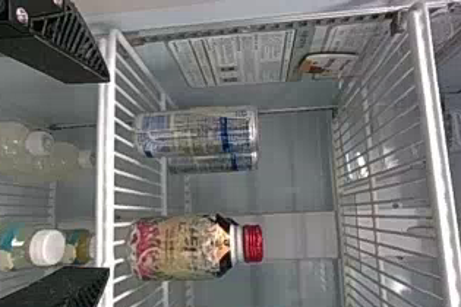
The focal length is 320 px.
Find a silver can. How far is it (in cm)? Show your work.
Pixel: (202, 130)
Endpoints: (134, 135), (256, 128)
Apparent size = √((256 - 134)² + (135 - 128)²) = 122 px
Physical size ≈ 13.0 cm
Depth = focal length × physical size / apparent size = 320 × 13.0 / 122 = 34.1 cm
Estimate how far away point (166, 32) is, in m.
0.329
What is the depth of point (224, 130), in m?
0.335
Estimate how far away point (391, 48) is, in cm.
33.9
